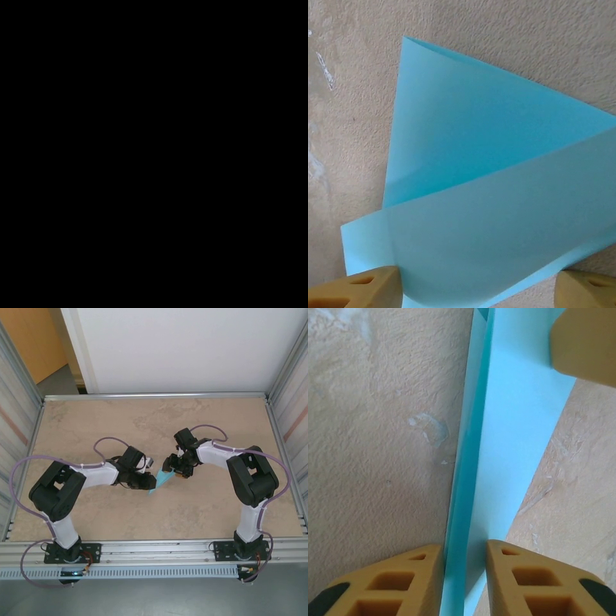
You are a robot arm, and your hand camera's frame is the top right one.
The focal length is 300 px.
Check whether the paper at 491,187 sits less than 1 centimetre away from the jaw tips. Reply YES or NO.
NO
